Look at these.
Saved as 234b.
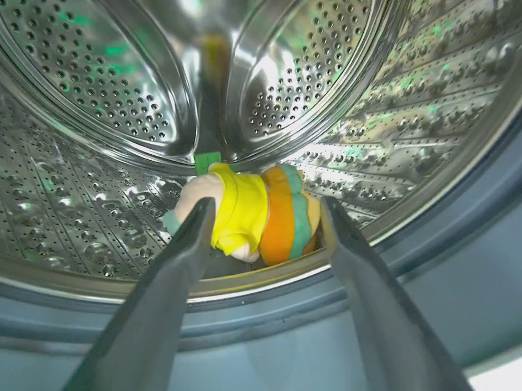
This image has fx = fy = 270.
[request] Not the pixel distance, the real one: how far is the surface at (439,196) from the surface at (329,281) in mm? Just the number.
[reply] 98
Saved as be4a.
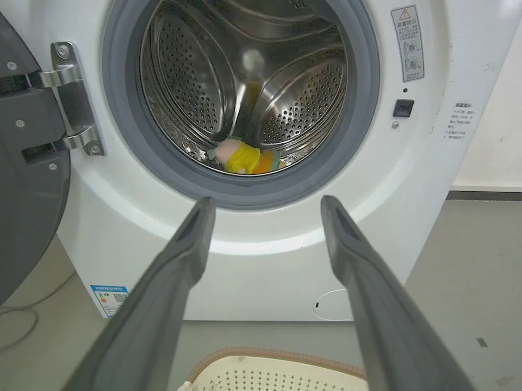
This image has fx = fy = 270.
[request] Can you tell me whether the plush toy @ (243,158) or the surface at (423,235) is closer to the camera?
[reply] surface at (423,235)
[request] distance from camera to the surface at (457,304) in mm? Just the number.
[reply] 632
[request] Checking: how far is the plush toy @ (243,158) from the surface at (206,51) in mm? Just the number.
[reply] 306
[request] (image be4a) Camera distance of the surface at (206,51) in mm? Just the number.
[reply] 651
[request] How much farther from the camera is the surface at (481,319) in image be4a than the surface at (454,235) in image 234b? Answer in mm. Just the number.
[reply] 437
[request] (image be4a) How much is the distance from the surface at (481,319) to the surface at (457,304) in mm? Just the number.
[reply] 59
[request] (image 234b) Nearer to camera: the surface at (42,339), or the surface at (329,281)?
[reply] surface at (42,339)
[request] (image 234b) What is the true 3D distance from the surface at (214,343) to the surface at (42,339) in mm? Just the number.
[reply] 101
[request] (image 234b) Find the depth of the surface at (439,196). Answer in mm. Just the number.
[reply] 168
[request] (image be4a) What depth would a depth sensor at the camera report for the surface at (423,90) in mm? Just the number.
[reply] 315
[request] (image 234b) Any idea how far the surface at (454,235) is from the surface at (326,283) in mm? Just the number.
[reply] 93
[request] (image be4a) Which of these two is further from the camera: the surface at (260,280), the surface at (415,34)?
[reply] surface at (260,280)
